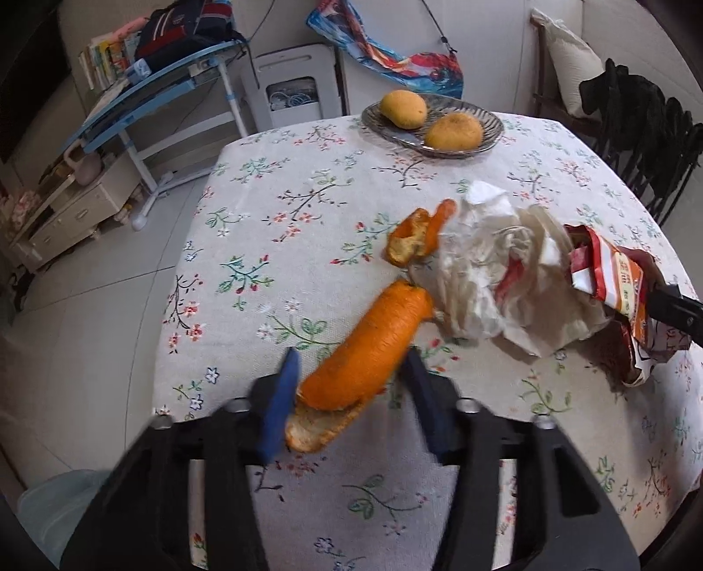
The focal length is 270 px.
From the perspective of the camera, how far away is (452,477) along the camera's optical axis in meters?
0.090

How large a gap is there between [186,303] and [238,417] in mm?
114

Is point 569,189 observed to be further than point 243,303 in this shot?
Yes

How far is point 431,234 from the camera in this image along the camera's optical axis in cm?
14.2

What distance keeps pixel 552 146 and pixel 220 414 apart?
0.387 m

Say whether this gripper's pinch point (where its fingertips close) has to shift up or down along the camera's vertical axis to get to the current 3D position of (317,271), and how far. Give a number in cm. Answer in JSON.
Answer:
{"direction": "up", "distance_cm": 4.3}

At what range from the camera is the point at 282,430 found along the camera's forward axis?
7.7 cm

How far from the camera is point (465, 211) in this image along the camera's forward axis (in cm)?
12.3

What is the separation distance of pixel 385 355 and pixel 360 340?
12 millimetres

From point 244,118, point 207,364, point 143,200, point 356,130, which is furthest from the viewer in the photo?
point 143,200

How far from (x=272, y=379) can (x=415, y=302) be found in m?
0.071

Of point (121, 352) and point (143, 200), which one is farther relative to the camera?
point (143, 200)

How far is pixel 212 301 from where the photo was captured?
0.152 meters

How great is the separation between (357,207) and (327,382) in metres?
0.126

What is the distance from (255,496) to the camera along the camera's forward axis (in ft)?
0.297

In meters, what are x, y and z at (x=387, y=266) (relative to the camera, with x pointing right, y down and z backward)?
(0.022, -0.011, -0.155)

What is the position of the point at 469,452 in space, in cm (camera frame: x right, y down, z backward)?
(3.1, 4.3, -5.5)

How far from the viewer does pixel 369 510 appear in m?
0.086

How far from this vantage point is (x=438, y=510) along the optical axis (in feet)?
0.267

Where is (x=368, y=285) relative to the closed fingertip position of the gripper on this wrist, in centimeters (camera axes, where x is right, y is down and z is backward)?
(1.0, -3.5, -1.9)

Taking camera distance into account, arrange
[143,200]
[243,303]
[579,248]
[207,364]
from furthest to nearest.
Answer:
[143,200] > [243,303] > [207,364] > [579,248]

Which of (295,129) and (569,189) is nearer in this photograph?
(569,189)

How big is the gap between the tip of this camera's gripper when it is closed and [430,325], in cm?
4.3

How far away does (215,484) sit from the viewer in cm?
4.3

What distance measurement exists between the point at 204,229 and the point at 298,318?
118 mm

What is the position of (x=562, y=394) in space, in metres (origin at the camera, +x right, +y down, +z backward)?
(0.111, 0.057, -0.100)

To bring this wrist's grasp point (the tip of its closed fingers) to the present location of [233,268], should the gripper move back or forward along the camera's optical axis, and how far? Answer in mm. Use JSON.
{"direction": "forward", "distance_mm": 35}
